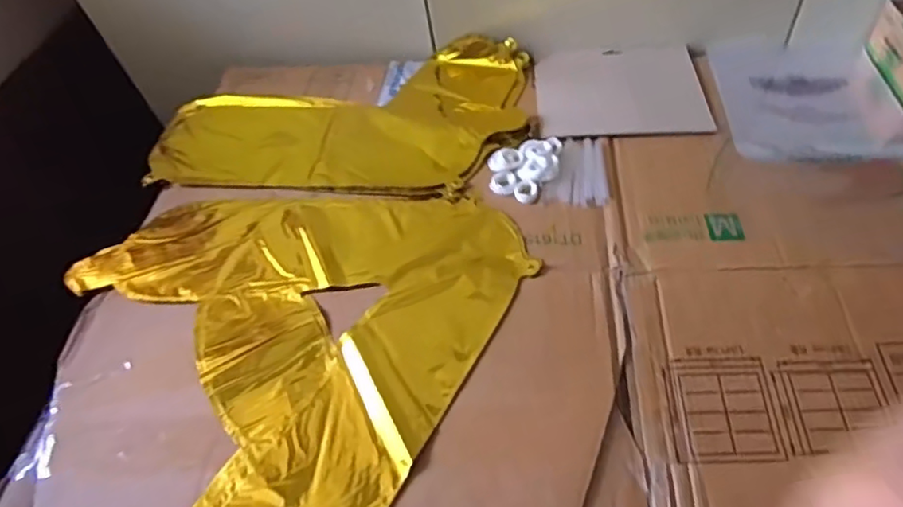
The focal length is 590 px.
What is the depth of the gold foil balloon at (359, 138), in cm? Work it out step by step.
Edges: (142, 182), (520, 94)
Physical size ~ 44.7 cm
Apparent size = sqrt((520 - 142)**2 + (182 - 94)**2) = 388 px
Distance from the camera = focal length * physical size / apparent size = 590 * 44.7 / 388 = 68.0 cm
